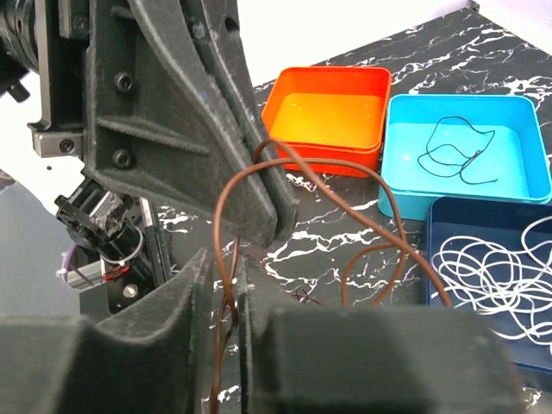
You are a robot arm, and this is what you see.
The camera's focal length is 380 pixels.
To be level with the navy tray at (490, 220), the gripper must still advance 193mm.
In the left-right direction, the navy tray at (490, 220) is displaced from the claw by 310mm right.
